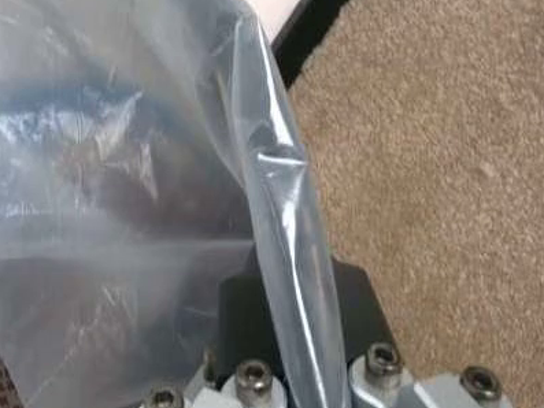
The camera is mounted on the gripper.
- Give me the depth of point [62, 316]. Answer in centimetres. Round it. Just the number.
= 16
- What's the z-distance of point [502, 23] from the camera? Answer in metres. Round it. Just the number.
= 0.42
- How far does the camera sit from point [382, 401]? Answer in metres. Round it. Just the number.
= 0.09
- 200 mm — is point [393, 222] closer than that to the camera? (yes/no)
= No
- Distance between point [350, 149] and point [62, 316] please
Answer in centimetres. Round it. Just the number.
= 35
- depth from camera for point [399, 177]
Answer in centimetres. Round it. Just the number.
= 43
